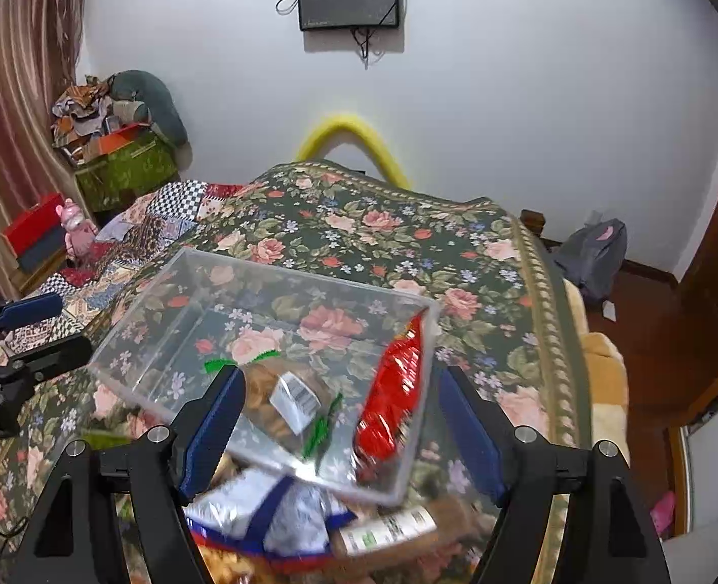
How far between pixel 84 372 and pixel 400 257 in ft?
1.459

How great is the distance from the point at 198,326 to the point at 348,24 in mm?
1181

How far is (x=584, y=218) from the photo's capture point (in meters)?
1.234

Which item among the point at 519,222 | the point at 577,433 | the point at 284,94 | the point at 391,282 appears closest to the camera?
the point at 577,433

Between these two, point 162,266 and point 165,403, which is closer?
point 165,403

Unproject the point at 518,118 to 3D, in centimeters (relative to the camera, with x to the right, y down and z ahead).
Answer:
(67.4, -71.3, 103.2)

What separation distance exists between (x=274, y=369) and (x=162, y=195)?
0.942 metres

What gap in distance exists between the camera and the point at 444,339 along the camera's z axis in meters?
0.325

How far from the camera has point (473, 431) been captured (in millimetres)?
80

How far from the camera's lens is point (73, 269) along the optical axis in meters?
0.684

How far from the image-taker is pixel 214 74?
110.6 centimetres

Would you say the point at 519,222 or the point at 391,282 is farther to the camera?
the point at 519,222

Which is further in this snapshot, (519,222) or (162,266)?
(519,222)

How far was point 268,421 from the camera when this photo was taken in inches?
7.93

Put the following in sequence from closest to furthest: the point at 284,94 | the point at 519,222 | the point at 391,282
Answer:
the point at 391,282
the point at 519,222
the point at 284,94

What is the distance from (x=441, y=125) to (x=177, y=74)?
132.0 cm

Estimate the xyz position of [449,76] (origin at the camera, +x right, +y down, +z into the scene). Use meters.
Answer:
(0.374, -0.851, 0.990)

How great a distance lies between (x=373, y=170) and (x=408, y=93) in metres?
0.402

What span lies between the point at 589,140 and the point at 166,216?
1687 mm

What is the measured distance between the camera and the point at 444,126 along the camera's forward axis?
1147mm

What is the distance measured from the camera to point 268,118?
125.1 centimetres

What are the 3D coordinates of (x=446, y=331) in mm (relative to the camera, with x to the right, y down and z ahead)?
(97, 43, 335)

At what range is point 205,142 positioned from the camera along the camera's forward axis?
1370 millimetres
